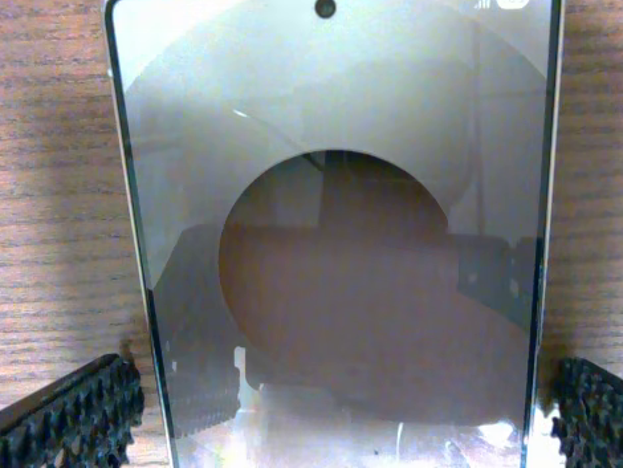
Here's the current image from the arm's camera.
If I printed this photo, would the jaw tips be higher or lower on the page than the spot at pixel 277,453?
Higher.
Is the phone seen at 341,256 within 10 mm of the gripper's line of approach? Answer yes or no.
No.
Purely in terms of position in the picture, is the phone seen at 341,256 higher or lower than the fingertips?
Higher.
